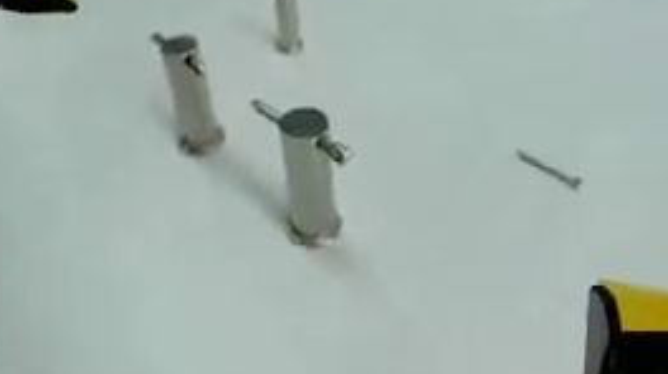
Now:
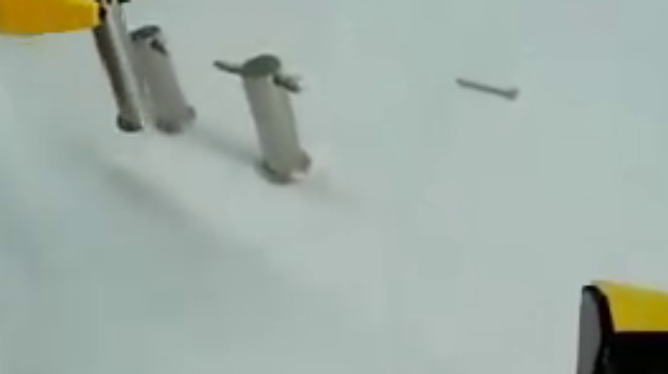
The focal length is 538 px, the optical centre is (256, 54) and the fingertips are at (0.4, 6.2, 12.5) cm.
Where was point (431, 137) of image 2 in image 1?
[477, 220]
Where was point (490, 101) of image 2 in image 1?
[548, 185]
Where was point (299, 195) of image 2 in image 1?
[324, 266]
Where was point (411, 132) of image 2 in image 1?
[456, 210]
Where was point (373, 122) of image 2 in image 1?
[418, 189]
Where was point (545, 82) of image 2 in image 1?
[606, 172]
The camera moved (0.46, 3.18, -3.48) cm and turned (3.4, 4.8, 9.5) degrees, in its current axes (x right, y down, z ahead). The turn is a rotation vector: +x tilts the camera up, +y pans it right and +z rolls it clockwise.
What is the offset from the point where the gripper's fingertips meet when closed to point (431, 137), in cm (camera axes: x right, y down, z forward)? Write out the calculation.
Match in image 1: (477, 220)
Lens distortion: too large to triangulate
Estimated depth ≈ 27.0 cm
Right of the camera ≈ 9.2 cm
Down from the camera ≈ 4.4 cm
From the fingertips = (right, down, depth) − fingertips = (9.2, 4.4, 27.0) − (0.4, 6.2, 12.5) = (8.8, -1.8, 14.5) cm
If I closed now, would that point be between the fingertips? no
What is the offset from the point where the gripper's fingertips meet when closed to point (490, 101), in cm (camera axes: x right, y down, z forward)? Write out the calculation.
Match in image 1: (548, 185)
Lens distortion: too large to triangulate
Estimated depth ≈ 28.2 cm
Right of the camera ≈ 13.1 cm
Down from the camera ≈ 2.6 cm
From the fingertips = (right, down, depth) − fingertips = (13.1, 2.6, 28.2) − (0.4, 6.2, 12.5) = (12.7, -3.6, 15.7) cm
If I closed now, would that point be between the fingertips? no
